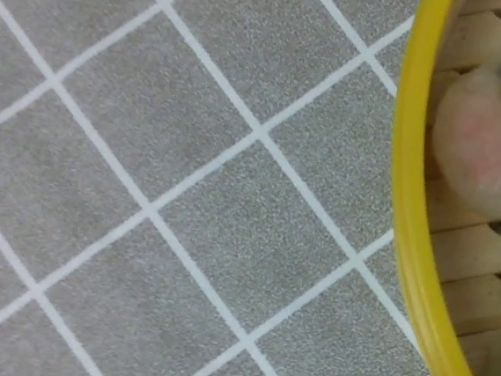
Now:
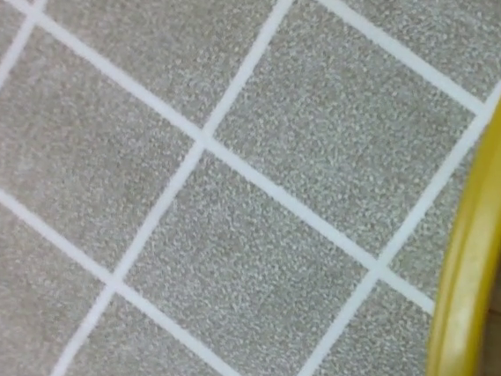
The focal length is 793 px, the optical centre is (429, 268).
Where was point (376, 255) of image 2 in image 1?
[357, 251]
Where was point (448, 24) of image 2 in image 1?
hidden
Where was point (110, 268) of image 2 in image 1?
[150, 198]
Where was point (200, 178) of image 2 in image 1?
[247, 157]
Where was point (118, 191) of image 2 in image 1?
[180, 146]
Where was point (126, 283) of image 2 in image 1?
[159, 213]
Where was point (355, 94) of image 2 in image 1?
[380, 139]
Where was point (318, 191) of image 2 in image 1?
[331, 194]
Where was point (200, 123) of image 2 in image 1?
[261, 120]
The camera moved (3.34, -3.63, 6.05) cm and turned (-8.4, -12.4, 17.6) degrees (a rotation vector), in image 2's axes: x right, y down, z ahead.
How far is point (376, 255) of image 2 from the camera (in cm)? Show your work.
Same point in image 1: (357, 251)
Lens distortion: small
Corrected for the turn = (357, 251) rotated by (8.4, 12.4, -17.6) degrees = (507, 131)
Shift in x = 507 − 376 = 131 px
Pixels from centre = 507 − 429 = 78 px
Depth = (focal length × move right − pixels from centre × move ahead) ÷ shift = (793 × 3.34 − 78 × 6.05) ÷ 131 = (2648.62 − 471.9) ÷ 131 = 2176.72 ÷ 131 = 16.6 cm
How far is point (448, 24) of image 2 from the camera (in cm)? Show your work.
Same point in image 1: hidden, so can't triangulate
Depth by eye ≈ 15.6 cm
